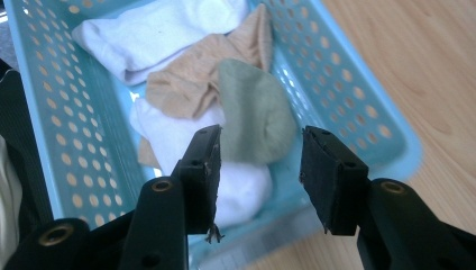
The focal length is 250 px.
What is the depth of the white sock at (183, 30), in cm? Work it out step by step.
Real span ≈ 16.0 cm
Endpoints: (94, 56), (246, 13)
Span in the image = √((246 - 94)² + (56 - 13)²) = 158 px
Depth = focal length × real span / span in the image = 250 × 16.0 / 158 = 25.3 cm
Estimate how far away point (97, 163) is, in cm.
19.4
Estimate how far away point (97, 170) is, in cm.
19.0
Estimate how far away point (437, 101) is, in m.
0.233
